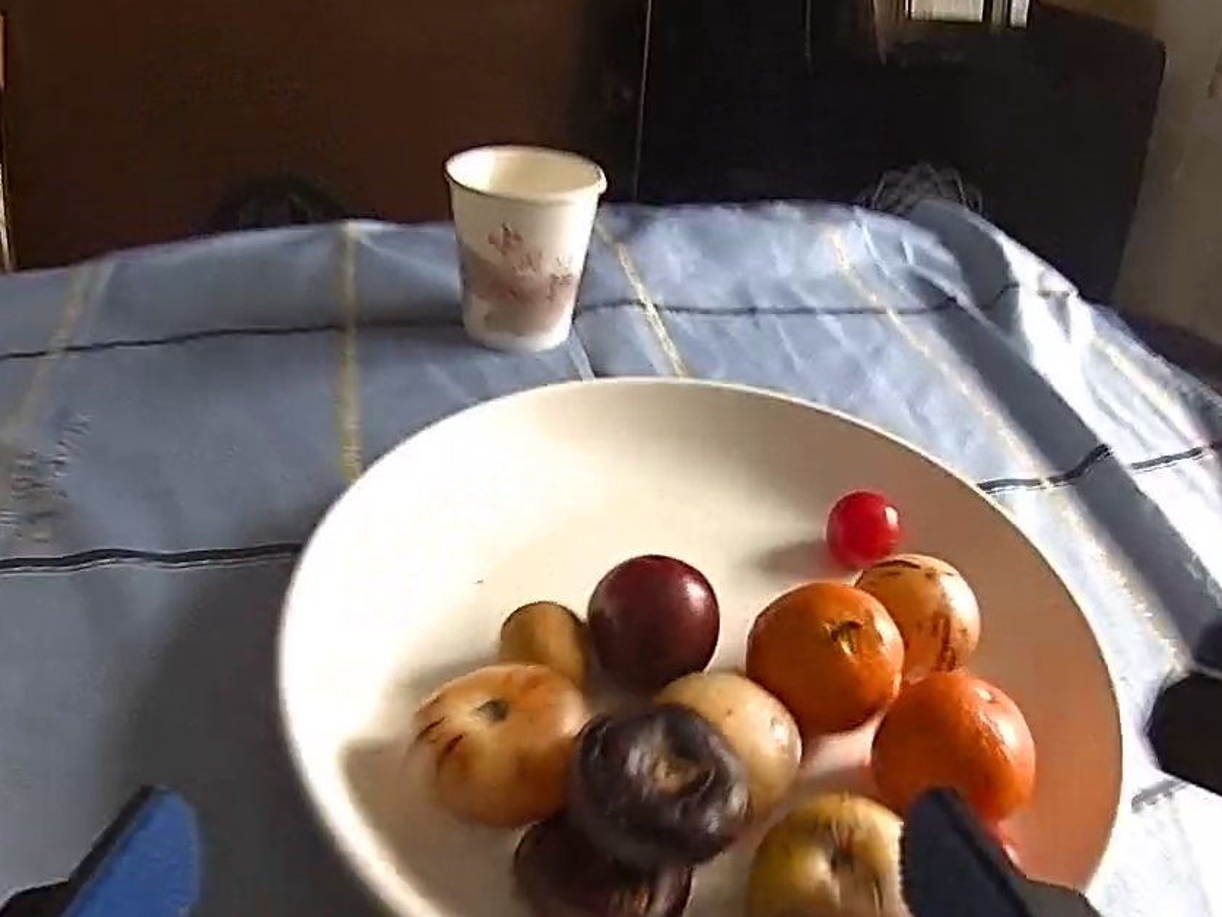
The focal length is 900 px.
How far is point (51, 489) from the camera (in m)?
0.327
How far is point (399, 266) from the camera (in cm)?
47.8
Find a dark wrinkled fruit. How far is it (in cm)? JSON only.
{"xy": [656, 781], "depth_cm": 19.3}
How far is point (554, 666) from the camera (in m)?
0.246
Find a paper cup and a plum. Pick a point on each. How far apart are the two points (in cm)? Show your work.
Paper cup: at (524, 266), depth: about 39.5 cm
Plum: at (651, 621), depth: about 25.0 cm
Offset across the image: about 15.4 cm
Depth offset = 39.5 - 25.0 = 14.5 cm
Straight-line distance = sqrt(offset across the image^2 + depth offset^2) = sqrt(15.4^2 + 14.5^2) = 21.2 cm
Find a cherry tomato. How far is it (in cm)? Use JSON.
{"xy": [863, 526], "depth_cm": 30.5}
